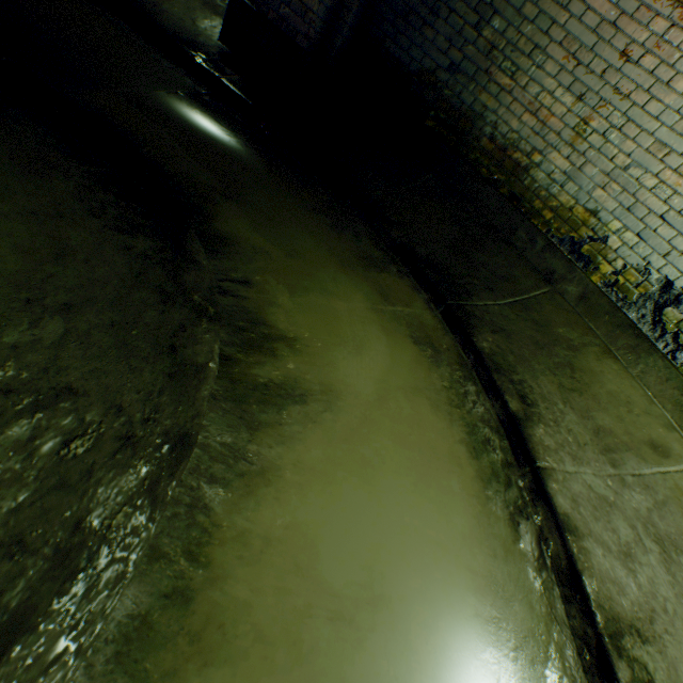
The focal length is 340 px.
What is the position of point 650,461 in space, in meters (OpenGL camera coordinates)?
(1.99, -0.78, -2.21)

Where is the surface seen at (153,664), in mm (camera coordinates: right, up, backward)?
(-395, -678, -717)

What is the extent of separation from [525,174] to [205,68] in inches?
121

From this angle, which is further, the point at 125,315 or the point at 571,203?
the point at 571,203

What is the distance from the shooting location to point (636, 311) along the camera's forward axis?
9.48ft

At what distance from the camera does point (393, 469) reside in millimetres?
1406

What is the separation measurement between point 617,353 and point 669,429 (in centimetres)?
70

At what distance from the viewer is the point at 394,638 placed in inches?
39.6

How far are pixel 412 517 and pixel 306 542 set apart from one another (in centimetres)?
47

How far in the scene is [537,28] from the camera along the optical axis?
3029mm

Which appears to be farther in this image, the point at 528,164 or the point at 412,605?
the point at 528,164

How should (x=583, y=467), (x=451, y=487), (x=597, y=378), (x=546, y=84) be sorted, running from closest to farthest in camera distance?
(x=451, y=487) → (x=583, y=467) → (x=597, y=378) → (x=546, y=84)

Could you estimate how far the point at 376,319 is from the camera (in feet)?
6.75

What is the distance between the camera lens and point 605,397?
99.7 inches

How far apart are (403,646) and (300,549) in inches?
16.4

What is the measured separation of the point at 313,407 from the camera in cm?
138

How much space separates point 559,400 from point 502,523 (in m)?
1.21

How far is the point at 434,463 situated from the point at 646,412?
78.4 inches

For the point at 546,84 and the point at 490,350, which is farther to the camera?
the point at 546,84

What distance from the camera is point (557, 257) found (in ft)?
10.7

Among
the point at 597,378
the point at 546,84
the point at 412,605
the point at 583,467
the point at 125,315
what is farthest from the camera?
the point at 546,84

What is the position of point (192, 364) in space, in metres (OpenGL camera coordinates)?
(-0.46, -0.07, -1.05)

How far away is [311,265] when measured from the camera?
2037 millimetres
